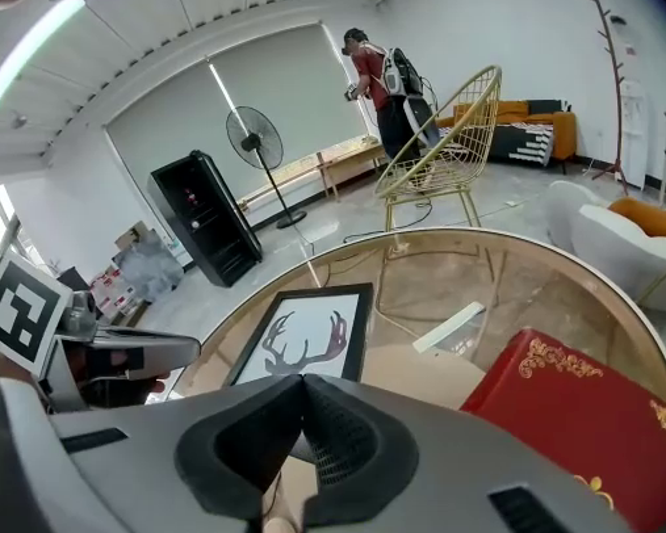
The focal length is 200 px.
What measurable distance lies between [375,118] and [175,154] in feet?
9.472

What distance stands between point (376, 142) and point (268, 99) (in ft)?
5.290

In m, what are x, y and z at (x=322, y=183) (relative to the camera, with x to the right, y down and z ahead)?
(-0.129, -1.175, 2.703)

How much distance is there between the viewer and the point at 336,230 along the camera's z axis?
165.7cm

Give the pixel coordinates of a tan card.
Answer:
(419,377)

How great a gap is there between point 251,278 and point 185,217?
2.299 feet

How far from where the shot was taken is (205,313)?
129.2 cm

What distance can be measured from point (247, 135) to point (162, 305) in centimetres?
219.7

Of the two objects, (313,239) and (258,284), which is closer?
(258,284)

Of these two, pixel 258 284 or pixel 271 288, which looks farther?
pixel 258 284

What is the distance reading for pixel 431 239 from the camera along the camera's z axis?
33.6 cm

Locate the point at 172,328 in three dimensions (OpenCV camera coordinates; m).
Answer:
(-1.315, 0.514, 1.279)

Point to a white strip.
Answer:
(448, 327)

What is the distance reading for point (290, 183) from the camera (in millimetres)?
2613

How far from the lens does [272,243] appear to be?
77.26 inches

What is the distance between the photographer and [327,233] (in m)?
1.671

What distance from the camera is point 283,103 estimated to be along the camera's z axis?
7.372ft

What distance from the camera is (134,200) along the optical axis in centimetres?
189.6

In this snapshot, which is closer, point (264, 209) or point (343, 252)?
point (343, 252)
